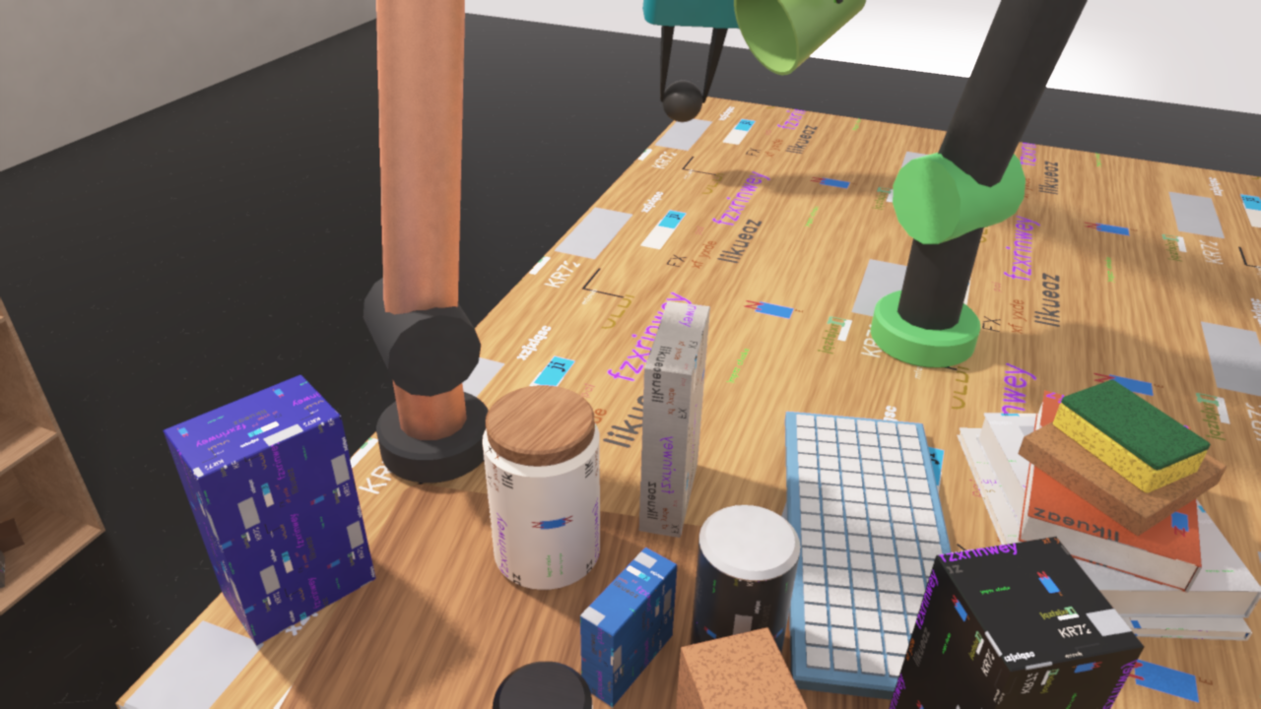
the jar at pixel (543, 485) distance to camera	25.1 in
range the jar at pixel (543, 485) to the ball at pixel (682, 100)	29.7 in
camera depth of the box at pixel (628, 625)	23.4 in
